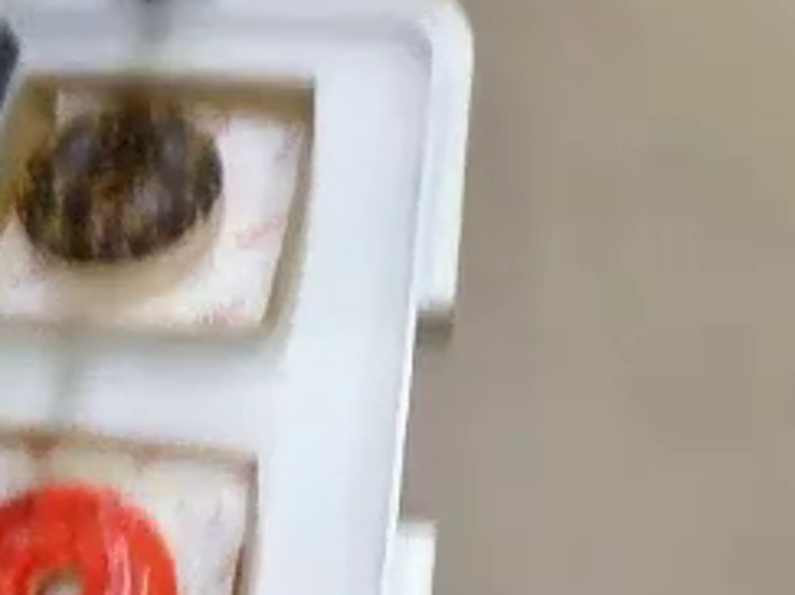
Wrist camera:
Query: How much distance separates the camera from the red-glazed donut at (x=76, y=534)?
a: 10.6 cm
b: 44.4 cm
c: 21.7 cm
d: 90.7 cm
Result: b
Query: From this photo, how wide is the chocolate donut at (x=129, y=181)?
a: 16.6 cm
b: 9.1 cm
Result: b
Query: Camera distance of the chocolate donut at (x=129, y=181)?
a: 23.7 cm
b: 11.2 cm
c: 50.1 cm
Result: c
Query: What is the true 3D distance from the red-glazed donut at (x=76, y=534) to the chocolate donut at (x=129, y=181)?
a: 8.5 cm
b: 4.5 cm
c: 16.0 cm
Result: c
